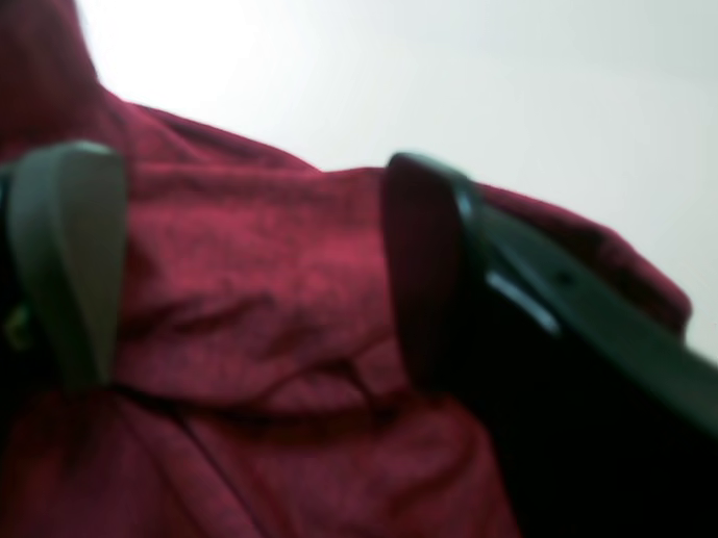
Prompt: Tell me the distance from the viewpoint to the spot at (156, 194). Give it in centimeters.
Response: 15.9 cm

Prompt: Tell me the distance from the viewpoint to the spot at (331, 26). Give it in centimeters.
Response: 21.5 cm

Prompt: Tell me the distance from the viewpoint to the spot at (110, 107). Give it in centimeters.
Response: 17.6 cm

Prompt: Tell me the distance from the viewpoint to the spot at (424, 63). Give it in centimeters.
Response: 22.3 cm

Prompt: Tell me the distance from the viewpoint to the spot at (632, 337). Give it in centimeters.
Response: 7.1 cm

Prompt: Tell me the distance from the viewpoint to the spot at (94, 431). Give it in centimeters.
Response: 14.6 cm

